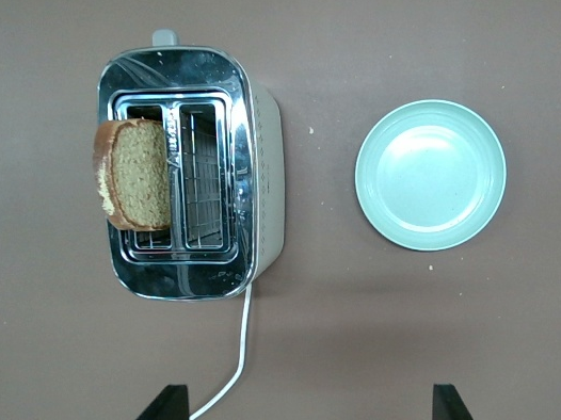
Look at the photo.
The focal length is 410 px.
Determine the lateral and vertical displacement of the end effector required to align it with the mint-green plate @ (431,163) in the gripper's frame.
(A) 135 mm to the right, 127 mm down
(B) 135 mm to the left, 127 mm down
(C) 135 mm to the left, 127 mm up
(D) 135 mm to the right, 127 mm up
(D) 135 mm to the right, 127 mm up
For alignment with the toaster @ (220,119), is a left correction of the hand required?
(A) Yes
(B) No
(A) Yes
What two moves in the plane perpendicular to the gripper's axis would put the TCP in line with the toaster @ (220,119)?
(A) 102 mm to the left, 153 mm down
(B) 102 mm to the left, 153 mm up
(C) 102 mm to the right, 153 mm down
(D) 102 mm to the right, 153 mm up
(B) 102 mm to the left, 153 mm up
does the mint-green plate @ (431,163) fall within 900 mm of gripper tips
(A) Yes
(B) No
(A) Yes
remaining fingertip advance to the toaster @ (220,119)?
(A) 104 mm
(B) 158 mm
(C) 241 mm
(C) 241 mm
